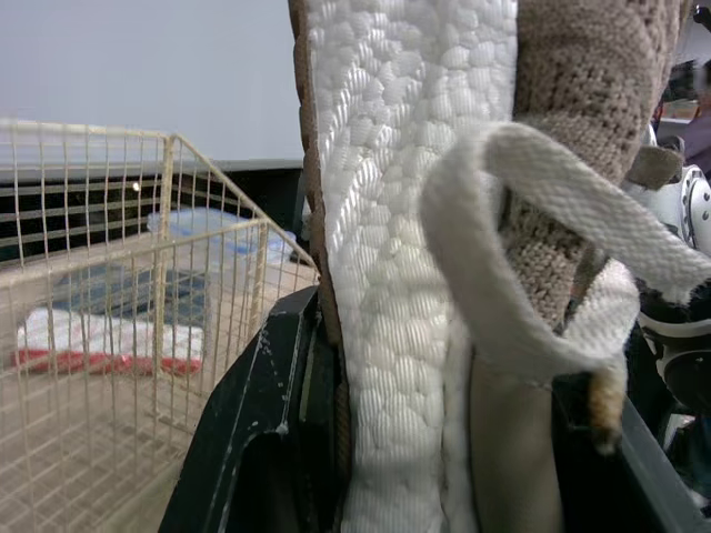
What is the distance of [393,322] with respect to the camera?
0.07 metres

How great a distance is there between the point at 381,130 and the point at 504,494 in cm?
5.8

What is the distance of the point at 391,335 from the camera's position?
6.7 centimetres

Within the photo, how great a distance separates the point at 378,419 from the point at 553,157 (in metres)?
0.04

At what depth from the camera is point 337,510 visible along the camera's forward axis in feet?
0.21

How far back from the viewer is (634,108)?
62 millimetres

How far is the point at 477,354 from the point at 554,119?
0.120 feet

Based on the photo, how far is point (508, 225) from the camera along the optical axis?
6.3cm

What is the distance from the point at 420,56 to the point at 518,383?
0.175ft

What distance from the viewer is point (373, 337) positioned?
0.219 feet

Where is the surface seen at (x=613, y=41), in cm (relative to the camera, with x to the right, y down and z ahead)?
(3.6, -3.1, 6.1)

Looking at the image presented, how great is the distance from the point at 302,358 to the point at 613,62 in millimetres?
61

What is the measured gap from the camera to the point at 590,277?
0.06 m

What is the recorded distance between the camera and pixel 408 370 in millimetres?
65

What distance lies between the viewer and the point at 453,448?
6.5 centimetres

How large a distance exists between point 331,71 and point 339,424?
0.06 metres

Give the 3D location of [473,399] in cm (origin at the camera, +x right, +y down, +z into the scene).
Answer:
(1.7, 2.0, 6.5)

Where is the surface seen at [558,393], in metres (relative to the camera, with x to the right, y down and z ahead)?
(0.028, 0.018, 0.061)
